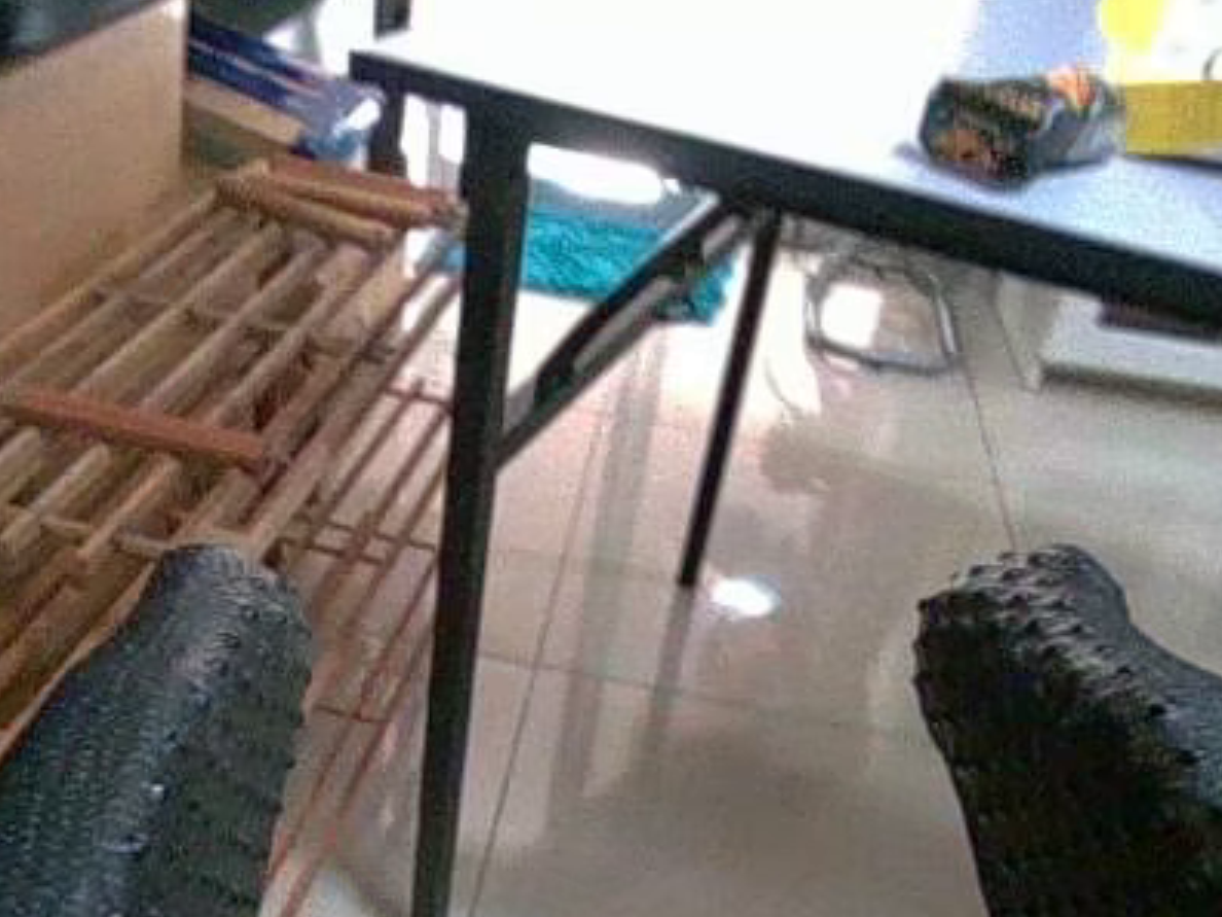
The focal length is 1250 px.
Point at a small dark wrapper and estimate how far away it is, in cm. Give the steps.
Location: (1004, 131)
Edge pixels: (1018, 78), (1027, 180)
Size in pixels = √((1027 − 1018)² + (180 − 78)²) = 102 px
Real size ≈ 4.0 cm
Distance = focal length × real size / size in pixels = 1250 × 4.0 / 102 = 49.0 cm
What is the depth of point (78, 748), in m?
0.070
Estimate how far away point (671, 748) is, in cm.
118.1
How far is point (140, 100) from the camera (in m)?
1.012
